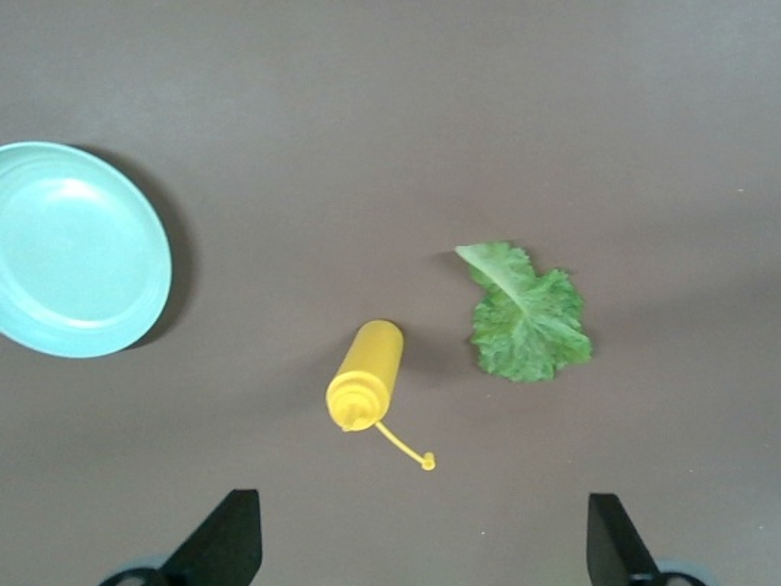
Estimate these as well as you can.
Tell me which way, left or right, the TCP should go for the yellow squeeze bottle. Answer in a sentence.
Measured against the claw, the yellow squeeze bottle lies left.

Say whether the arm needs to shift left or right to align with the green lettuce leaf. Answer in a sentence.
The green lettuce leaf is positioned to the gripper's right.

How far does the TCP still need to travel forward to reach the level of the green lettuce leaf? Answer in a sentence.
Along the gripper's pointing direction, the green lettuce leaf lies ahead of the fingertips by 381mm.

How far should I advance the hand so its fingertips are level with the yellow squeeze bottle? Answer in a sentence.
Only counting the approach direction, the yellow squeeze bottle is forward of the fingertip plane by 249mm.

